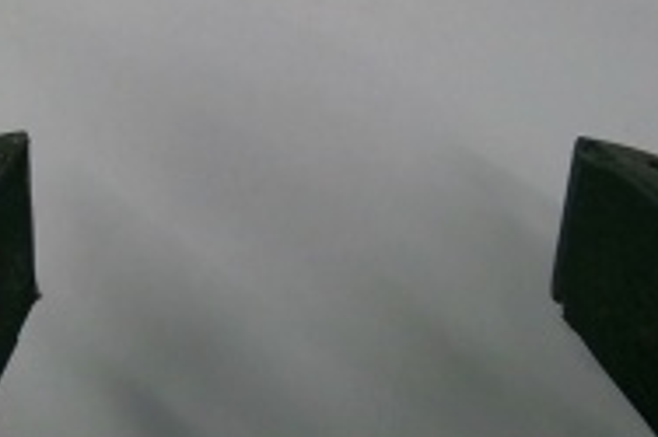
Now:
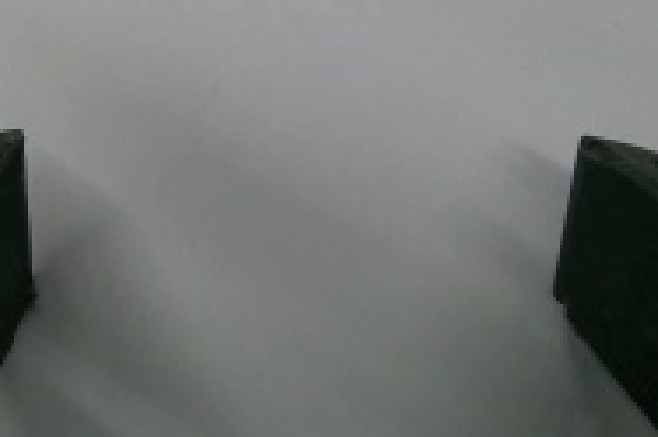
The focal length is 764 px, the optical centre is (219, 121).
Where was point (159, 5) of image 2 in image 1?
[202, 108]
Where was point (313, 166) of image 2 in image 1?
[336, 263]
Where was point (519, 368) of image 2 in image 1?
out of view
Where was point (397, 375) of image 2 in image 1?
out of view
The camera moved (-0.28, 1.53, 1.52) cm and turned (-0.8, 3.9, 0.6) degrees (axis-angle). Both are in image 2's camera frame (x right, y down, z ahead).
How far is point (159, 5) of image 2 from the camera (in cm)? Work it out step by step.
In image 1: (202, 108)
Lens distortion: small
With the camera's turn undone = (202, 108) rotated by (0.8, -3.9, -0.6) degrees = (150, 98)
Shift in y = 98 - 5 = 93 px
Pixels from centre = 98 - 121 = -23 px
Depth = (focal length * move down - pixels from centre * move ahead) / shift = (764 * 1.53 - (-23) * 1.52) / 93 = (1168.92 - (-34.96)) / 93 = 1203.88 / 93 = 12.9 cm
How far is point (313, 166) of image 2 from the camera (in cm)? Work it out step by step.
In image 1: (336, 263)
Lens distortion: small
With the camera's turn undone = (336, 263) rotated by (0.8, -3.9, -0.6) degrees = (284, 250)
Shift in y = 250 - 166 = 84 px
Pixels from centre = 250 - 121 = 129 px
Depth = (focal length * move down - pixels from centre * move ahead) / shift = (764 * 1.53 - 129 * 1.52) / 84 = (1168.92 - 196.08) / 84 = 972.84 / 84 = 11.6 cm
